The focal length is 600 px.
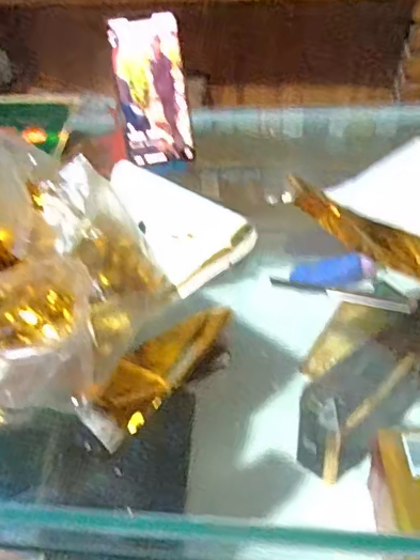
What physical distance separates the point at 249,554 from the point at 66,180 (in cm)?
25.7

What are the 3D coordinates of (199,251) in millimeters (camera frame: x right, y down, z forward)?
(-9, -24, 505)

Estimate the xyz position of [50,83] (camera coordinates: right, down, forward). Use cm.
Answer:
(-48.2, -59.3, 181.3)

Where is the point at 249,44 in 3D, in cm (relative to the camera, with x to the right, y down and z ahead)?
(10.8, -64.4, 165.3)

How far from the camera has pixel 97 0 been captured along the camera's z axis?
56.09 inches

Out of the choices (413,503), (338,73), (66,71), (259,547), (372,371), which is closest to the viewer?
(259,547)

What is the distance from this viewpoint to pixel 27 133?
578 mm

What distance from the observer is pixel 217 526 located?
0.333m

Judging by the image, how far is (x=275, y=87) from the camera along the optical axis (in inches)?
67.09

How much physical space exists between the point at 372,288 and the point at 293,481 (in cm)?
32.4

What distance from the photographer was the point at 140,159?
0.636 metres

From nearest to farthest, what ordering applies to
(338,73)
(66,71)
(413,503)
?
(413,503) < (338,73) < (66,71)

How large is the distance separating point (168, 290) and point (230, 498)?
0.883ft

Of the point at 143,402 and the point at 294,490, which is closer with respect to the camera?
the point at 143,402

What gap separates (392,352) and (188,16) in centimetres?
132.1

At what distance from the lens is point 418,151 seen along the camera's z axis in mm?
581

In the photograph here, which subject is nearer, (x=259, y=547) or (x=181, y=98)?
(x=259, y=547)

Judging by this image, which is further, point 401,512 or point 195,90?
point 195,90

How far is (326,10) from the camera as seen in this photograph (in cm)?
150.1

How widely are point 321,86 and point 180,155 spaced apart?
3.690ft

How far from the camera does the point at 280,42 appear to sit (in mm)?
1619

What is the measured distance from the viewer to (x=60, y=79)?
1.855 meters

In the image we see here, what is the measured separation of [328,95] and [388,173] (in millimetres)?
1135
